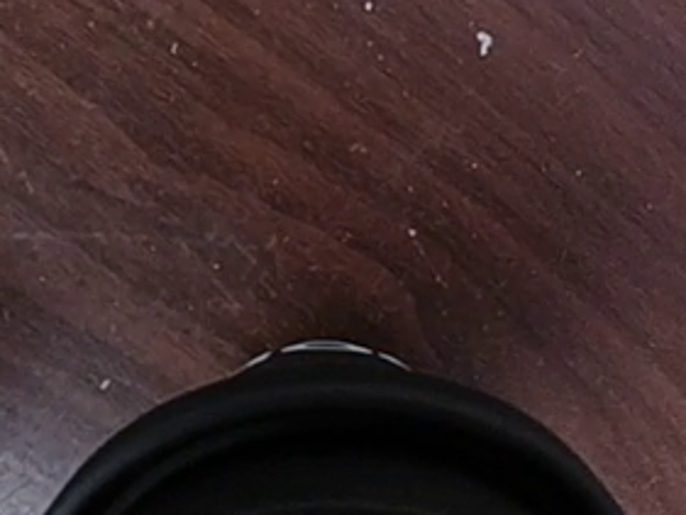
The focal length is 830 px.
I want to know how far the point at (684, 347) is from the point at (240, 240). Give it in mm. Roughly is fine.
My estimate is 131mm.

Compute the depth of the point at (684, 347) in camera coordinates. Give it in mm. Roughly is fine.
About 229mm.

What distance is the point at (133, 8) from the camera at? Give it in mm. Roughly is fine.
It's about 204mm away.

